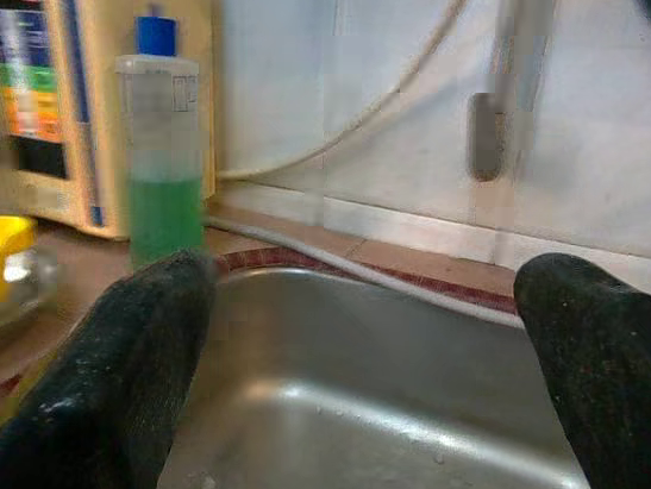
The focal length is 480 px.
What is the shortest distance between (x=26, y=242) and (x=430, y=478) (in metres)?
0.364

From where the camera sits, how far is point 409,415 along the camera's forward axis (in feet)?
1.461

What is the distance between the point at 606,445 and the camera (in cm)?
7.3

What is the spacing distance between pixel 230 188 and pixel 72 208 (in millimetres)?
179

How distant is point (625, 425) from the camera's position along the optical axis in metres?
0.068

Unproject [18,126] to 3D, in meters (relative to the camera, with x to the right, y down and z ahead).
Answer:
(-0.259, -0.099, 0.400)

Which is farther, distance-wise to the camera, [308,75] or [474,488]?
[308,75]

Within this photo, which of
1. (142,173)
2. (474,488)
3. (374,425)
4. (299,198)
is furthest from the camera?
(299,198)

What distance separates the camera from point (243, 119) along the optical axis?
0.515 meters

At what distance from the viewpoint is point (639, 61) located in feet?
1.211

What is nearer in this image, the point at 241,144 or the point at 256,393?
the point at 256,393

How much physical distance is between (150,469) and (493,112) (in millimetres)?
356

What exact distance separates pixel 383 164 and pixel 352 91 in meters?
0.077

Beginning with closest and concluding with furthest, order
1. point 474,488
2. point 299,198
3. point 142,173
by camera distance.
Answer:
point 142,173 < point 474,488 < point 299,198

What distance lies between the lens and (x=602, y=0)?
0.365 meters

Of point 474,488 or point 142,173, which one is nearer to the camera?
point 142,173

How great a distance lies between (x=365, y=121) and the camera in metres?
0.460

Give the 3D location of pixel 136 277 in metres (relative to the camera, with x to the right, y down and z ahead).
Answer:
(-0.032, 0.006, 0.080)

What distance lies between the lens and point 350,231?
50.7cm

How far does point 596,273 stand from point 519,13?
1.193 ft

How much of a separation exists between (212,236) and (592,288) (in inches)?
16.77

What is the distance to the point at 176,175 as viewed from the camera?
36.3 centimetres

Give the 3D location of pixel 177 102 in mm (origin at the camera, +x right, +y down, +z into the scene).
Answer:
(-107, -102, 344)
